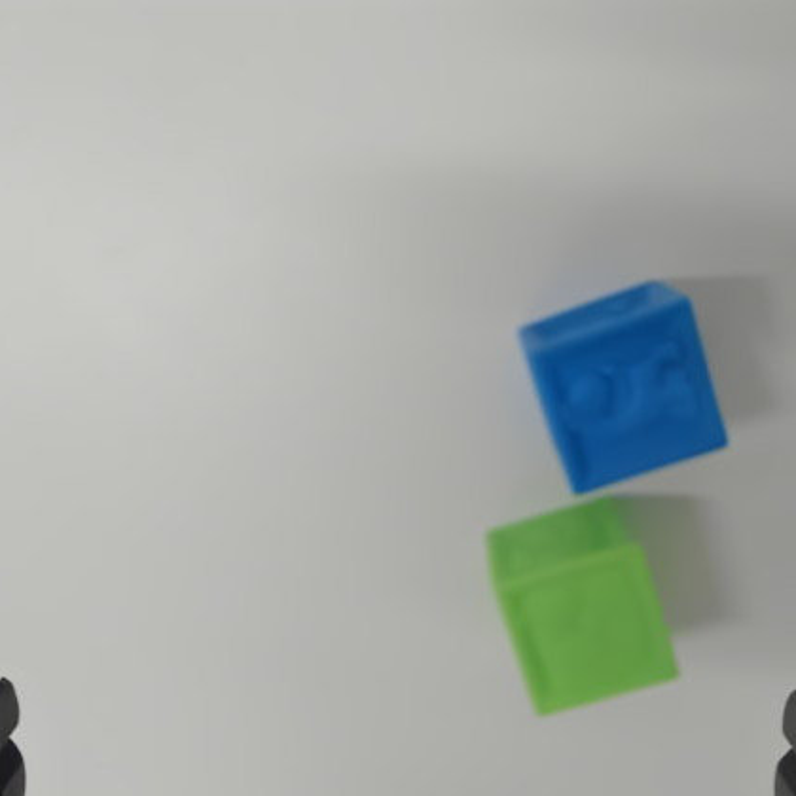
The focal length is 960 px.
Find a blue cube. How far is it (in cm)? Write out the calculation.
Pixel: (618, 364)
Endpoints: (545, 410), (704, 358)
Size in the image = sqrt((704 - 545)**2 + (410 - 358)**2) = 167 px
Real size ~ 5.4 cm
Depth = focal length * real size / size in the image = 960 * 5.4 / 167 = 31.0 cm
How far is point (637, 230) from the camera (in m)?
0.355
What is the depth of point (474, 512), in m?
0.384
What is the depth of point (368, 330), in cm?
36.7
